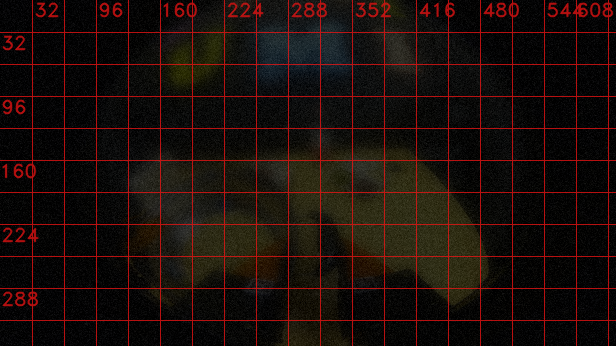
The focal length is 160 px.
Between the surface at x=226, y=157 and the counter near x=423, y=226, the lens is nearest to the counter near x=423, y=226.
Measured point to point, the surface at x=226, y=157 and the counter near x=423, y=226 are 75.5 cm apart.
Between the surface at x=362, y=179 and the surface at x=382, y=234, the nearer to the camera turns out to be the surface at x=382, y=234.
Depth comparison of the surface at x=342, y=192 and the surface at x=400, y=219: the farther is the surface at x=342, y=192.
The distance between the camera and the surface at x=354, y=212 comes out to 33.6 cm.
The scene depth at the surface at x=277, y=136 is 56.6 cm.
